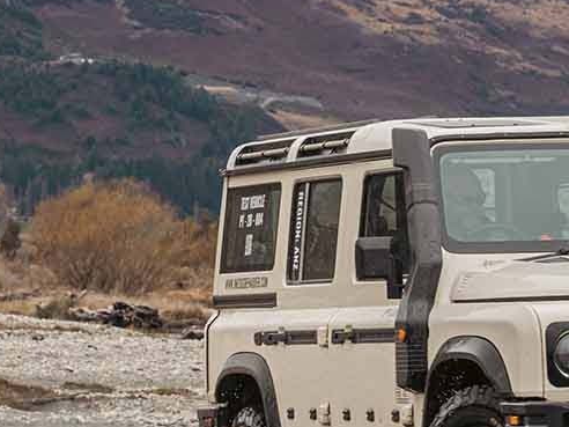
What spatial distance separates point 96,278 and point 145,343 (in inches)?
1038

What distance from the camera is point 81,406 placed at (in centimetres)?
3339

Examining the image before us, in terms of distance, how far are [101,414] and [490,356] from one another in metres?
19.9

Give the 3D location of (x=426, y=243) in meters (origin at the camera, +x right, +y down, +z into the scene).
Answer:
(0.78, 0.17, 13.17)

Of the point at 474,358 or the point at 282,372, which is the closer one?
the point at 474,358

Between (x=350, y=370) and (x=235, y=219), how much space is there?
87.6 inches

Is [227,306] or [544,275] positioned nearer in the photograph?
[544,275]

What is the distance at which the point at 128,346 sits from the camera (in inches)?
1978

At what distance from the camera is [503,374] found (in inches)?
482

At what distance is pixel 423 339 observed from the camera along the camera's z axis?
42.8 feet

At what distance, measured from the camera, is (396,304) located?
44.3 ft

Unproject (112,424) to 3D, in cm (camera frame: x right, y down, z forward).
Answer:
(-216, 265, 3026)

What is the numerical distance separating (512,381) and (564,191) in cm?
173

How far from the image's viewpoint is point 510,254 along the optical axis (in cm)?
1319

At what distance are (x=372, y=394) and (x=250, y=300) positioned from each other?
1911mm

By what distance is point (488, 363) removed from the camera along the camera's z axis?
12.3 metres

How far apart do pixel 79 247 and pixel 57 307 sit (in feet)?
55.7

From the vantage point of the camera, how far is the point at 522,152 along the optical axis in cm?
1360

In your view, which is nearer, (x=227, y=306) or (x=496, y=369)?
(x=496, y=369)

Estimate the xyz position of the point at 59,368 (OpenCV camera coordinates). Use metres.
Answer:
(-3.94, 2.72, 42.19)

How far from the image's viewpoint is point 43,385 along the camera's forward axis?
36959mm
